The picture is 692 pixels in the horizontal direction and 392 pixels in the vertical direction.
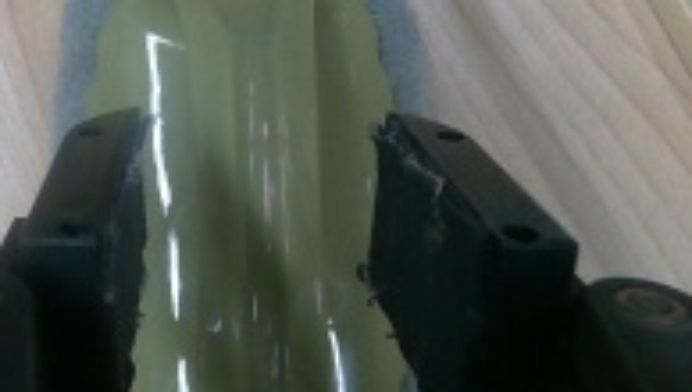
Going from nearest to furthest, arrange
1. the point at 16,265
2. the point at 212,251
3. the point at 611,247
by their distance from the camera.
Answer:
1. the point at 16,265
2. the point at 212,251
3. the point at 611,247

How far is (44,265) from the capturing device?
0.071 m

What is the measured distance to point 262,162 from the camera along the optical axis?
0.447 feet

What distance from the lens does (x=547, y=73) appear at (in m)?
0.198

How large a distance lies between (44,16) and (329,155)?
8.3 centimetres

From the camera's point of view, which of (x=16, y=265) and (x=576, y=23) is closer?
(x=16, y=265)

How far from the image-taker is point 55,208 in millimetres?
76

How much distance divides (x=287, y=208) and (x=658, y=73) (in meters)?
0.112

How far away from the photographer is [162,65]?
5.32 inches

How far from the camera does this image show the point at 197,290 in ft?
0.437

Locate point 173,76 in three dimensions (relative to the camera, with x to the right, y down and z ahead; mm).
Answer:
(-31, -21, 135)

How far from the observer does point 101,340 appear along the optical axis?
7.4 centimetres

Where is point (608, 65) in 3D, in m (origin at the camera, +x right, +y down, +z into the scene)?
(0.061, -0.032, 0.201)

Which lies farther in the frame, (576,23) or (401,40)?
(576,23)

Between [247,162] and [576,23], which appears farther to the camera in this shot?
[576,23]

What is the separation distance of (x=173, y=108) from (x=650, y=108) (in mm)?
122

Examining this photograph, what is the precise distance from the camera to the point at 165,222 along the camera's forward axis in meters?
0.133

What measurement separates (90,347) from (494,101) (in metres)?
0.140

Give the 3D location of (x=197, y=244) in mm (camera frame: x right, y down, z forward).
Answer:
(-26, 8, 133)

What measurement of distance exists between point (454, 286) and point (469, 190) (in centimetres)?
1.0

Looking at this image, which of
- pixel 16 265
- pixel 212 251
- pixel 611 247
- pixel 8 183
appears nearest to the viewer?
pixel 16 265

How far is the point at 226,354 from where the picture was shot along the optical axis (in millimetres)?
134

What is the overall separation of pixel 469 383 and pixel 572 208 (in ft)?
0.398
